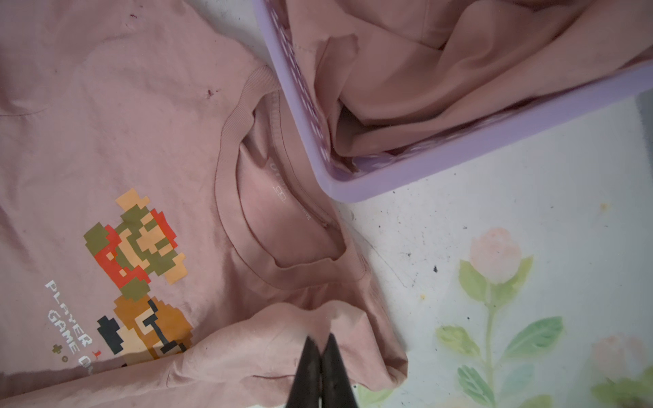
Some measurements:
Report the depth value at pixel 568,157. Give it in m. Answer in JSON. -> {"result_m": 0.179}
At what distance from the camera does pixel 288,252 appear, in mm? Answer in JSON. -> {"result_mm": 219}
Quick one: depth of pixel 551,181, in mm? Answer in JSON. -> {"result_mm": 182}
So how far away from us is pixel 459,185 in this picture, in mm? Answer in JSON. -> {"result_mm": 191}
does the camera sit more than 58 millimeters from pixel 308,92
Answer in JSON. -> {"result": true}
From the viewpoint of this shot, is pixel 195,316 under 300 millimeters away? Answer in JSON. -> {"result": true}
